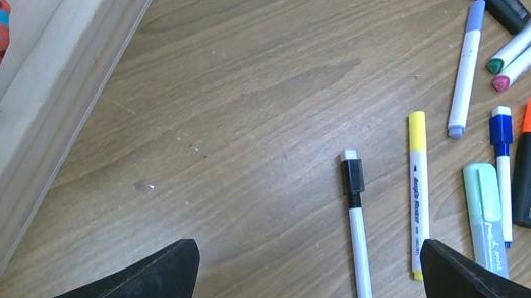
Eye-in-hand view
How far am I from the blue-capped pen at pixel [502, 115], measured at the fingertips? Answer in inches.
9 inches

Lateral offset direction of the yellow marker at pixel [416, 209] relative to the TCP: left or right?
right

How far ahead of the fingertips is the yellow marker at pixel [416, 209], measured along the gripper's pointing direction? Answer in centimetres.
9 centimetres

